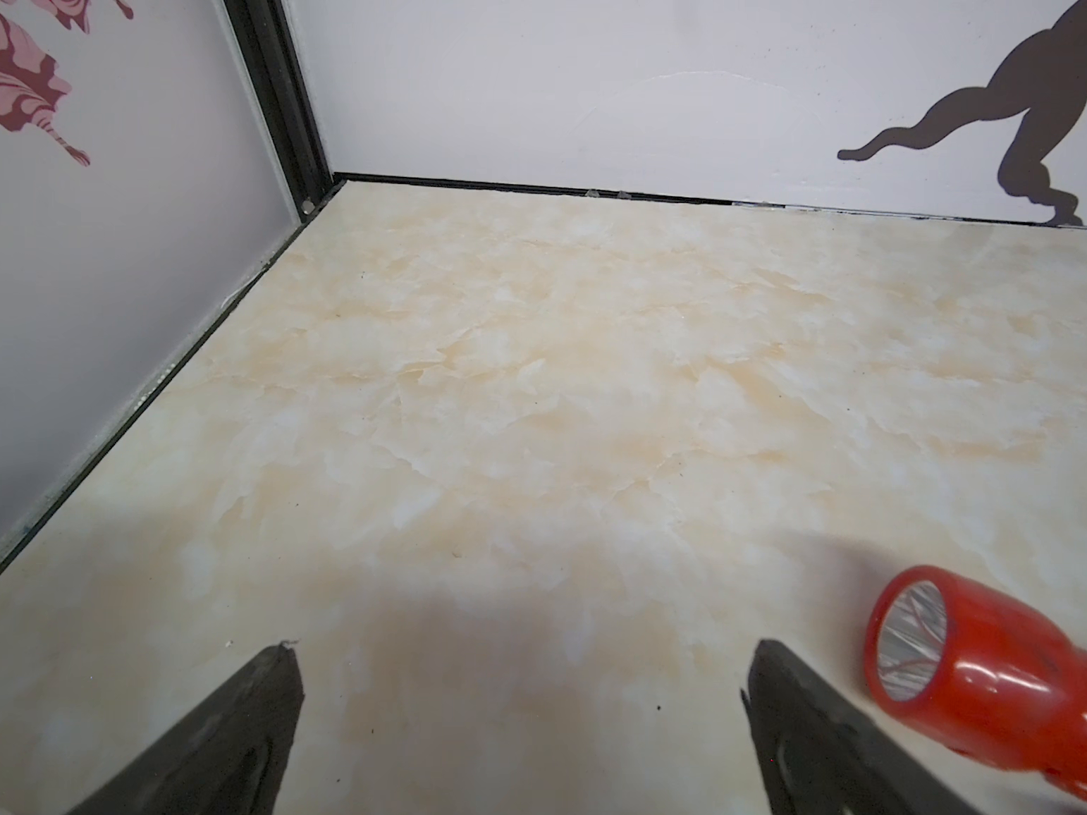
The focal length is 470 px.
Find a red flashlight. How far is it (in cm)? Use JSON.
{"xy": [977, 671], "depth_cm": 12.7}
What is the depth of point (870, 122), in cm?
36.0
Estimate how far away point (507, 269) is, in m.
0.321
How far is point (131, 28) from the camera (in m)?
0.288
